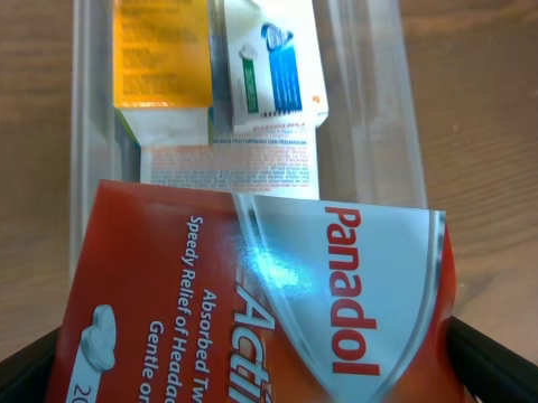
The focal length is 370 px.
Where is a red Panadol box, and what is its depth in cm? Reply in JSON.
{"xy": [254, 298], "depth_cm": 7.3}
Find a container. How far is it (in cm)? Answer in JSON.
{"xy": [369, 149], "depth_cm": 25.3}
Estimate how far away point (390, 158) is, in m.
0.255
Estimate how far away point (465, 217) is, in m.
0.256
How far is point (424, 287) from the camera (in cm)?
7.5
